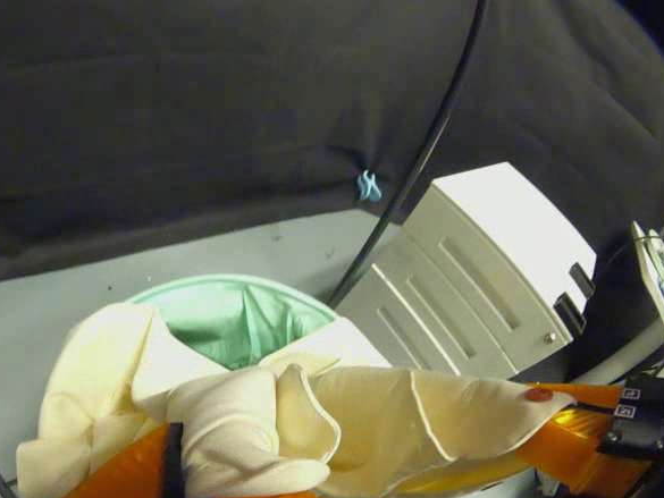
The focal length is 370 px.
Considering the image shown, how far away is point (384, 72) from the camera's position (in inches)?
30.55

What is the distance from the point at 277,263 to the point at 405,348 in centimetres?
48.1

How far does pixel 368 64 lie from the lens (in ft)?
2.432

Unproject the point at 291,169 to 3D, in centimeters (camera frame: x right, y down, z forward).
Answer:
(-9.6, -23.2, 92.0)

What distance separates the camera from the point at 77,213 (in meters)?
0.652

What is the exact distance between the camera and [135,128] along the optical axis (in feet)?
1.950

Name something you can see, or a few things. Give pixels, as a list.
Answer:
- green liner (240, 320)
- cream-coloured soft cotton garment (257, 422)

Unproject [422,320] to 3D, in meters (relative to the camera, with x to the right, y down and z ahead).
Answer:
(0.190, 0.153, 0.703)

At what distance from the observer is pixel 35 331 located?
1.962 ft

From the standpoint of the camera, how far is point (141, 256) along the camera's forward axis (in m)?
0.865

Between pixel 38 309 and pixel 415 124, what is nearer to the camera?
pixel 38 309

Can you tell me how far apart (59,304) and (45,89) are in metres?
0.584

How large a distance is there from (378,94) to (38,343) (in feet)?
3.468

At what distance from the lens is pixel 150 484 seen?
0.264ft

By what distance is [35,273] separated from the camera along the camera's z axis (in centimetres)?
68.2

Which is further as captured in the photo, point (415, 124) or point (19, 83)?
point (415, 124)

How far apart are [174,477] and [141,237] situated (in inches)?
33.80

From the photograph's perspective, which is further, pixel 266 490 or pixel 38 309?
pixel 38 309
